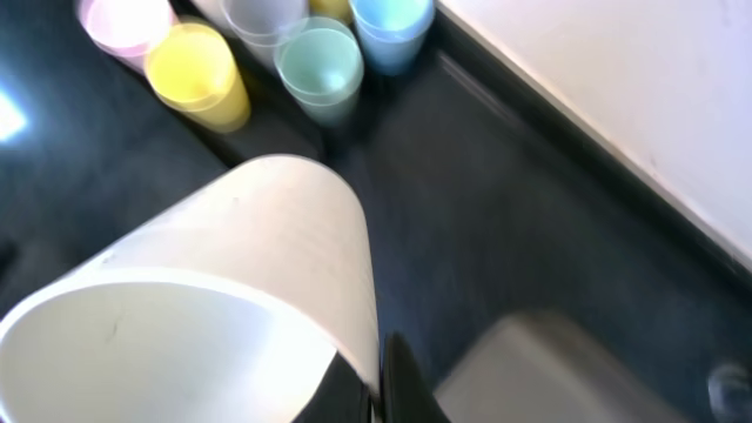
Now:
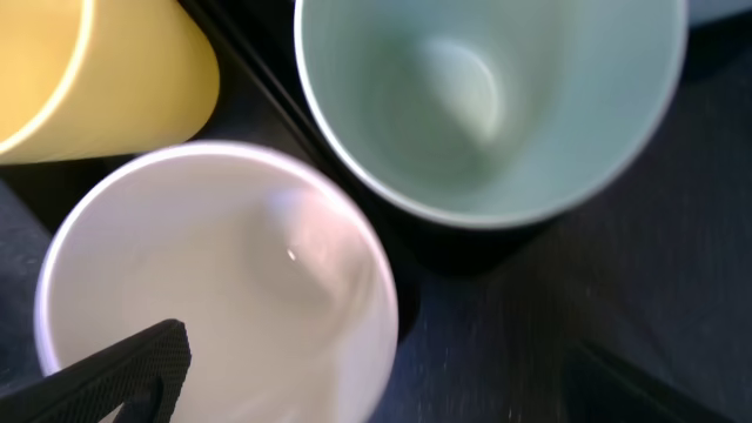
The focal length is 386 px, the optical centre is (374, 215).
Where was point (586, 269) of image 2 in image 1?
[388, 135]
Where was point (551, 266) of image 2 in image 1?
[374, 136]
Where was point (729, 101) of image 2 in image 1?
[423, 68]
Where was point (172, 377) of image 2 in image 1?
on the gripper
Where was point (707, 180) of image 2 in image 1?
[424, 95]
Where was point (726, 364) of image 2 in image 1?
[452, 163]
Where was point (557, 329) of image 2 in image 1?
[382, 161]
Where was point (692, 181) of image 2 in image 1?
[419, 96]
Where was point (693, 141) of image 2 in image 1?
[415, 83]
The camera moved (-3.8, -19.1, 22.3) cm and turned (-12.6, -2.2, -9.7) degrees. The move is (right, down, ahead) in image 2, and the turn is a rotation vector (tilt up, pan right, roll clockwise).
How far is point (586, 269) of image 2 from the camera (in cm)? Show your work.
Match in image 1: (388, 135)
Lens distortion: small
With the camera's turn undone = (388, 135) rotated by (12.6, 2.2, 9.7) degrees = (426, 46)
Shift in y = 46 - 269 = -223 px
Pixels from centre = 46 - 215 = -169 px
Depth = (focal length × move down - pixels from centre × move ahead) / shift = (386 × (-19.1) - (-169) × 22.3) / (-223) = (-7372.6 - (-3768.7)) / (-223) = -3603.9 / (-223) = 16.2 cm
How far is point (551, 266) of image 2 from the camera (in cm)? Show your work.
Match in image 1: (374, 136)
Lens distortion: small
With the camera's turn undone = (374, 136) rotated by (12.6, 2.2, 9.7) degrees = (411, 45)
Shift in y = 45 - 266 = -221 px
Pixels from centre = 45 - 215 = -170 px
Depth = (focal length × move down - pixels from centre × move ahead) / shift = (386 × (-19.1) - (-170) × 22.3) / (-221) = (-7372.6 - (-3791)) / (-221) = -3581.6 / (-221) = 16.2 cm
